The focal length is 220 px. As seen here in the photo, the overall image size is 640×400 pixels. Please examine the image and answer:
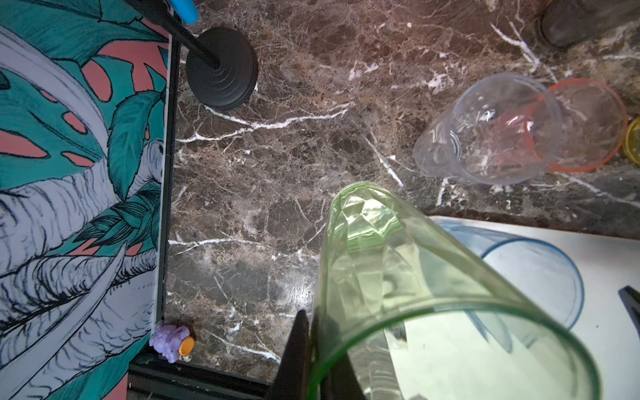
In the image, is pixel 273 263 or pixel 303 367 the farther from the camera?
pixel 273 263

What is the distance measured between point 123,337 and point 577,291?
1.966 feet

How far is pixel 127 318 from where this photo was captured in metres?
0.39

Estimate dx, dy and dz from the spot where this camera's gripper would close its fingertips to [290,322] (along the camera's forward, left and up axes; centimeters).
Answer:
(26.6, 3.6, -14.3)

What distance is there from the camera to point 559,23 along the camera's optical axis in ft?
0.88

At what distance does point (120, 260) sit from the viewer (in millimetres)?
366

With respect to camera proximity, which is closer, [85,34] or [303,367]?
[303,367]

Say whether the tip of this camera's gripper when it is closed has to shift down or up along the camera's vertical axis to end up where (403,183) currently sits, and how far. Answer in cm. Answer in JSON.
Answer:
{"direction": "up", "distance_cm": 6.4}

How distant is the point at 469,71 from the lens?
308 mm

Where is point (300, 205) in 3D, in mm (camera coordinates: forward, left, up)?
(349, 21, -18)

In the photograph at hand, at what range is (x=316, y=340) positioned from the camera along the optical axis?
7.8cm

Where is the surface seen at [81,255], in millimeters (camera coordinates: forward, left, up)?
(308, 318, -80)

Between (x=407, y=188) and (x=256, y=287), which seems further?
(x=256, y=287)

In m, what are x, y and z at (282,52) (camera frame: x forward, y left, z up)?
(0.343, 0.047, 0.200)

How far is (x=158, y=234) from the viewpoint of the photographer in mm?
441

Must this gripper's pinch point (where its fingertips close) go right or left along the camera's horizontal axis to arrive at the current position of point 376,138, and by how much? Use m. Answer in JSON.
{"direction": "right", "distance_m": 0.093}

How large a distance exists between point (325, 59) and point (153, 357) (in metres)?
0.58

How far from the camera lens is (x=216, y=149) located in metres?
0.36

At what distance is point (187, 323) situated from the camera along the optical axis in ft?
1.27

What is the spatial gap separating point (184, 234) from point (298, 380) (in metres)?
0.39

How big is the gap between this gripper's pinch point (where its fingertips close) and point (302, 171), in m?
0.27

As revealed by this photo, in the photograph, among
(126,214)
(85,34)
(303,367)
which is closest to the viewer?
(303,367)

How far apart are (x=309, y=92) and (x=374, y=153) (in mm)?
131

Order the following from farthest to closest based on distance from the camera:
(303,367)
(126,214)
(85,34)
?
(126,214) → (85,34) → (303,367)

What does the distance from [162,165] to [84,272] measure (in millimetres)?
196

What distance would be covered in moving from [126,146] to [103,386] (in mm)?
365

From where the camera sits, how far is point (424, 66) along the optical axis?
31.5 centimetres
